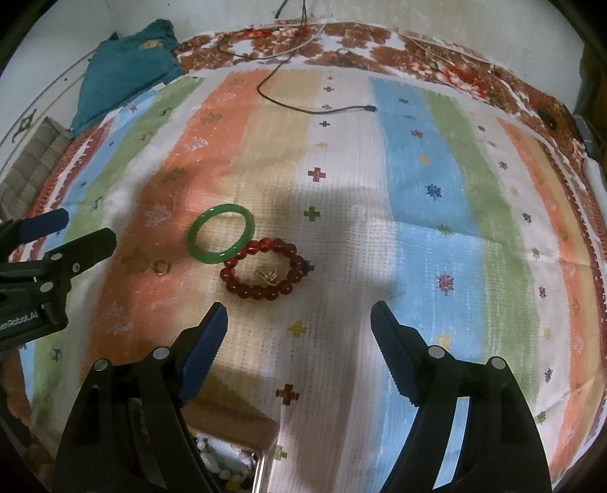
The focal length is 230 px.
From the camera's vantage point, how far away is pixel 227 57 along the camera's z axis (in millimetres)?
474

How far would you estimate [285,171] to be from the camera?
0.855ft

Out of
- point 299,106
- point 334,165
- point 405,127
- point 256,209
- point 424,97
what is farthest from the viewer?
point 424,97

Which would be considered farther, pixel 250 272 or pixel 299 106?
pixel 299 106

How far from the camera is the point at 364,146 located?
27.8 centimetres

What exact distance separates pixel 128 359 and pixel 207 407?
10.2 cm

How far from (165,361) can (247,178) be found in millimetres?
229

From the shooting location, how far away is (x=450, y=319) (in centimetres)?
18.1

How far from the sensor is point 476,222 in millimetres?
223

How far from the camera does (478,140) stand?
11.98 inches

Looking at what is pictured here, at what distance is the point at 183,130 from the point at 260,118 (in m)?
0.13

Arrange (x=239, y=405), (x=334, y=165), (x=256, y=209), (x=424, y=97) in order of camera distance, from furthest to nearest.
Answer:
(x=424, y=97) → (x=334, y=165) → (x=256, y=209) → (x=239, y=405)

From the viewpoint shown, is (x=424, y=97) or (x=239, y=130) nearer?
(x=239, y=130)

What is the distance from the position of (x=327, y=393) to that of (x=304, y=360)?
1.32 inches

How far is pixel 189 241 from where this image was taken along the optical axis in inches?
8.97

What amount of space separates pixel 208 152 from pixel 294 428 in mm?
337

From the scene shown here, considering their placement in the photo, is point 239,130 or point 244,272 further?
point 239,130

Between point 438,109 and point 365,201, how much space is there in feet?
1.04

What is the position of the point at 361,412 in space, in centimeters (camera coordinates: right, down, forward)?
(4.7, 13.2, 15.0)

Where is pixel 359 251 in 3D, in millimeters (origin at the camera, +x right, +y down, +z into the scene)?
(53, 3, 212)

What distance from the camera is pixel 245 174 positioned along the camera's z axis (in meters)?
0.26

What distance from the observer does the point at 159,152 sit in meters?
0.30

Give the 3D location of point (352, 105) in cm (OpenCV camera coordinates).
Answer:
(8.1, -23.4, 32.6)
